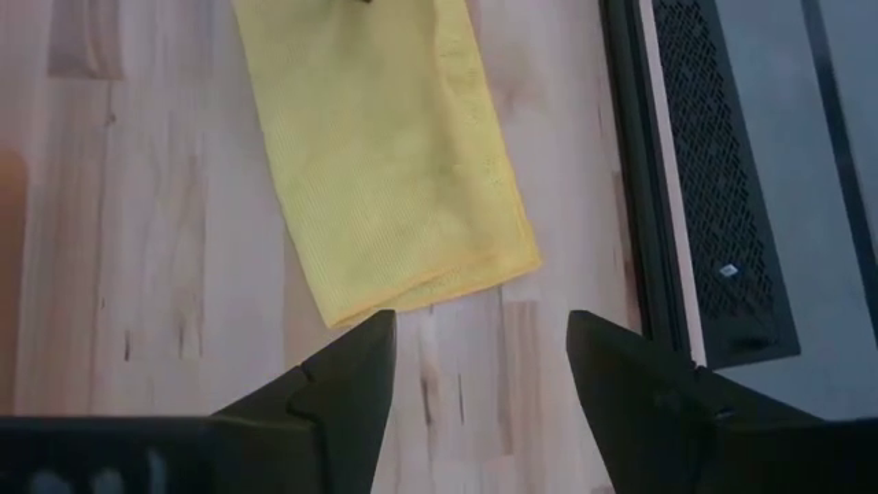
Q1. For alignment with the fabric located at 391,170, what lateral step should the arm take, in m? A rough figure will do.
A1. Left by 0.04 metres

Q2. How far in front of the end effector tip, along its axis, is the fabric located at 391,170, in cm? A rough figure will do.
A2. 19 centimetres

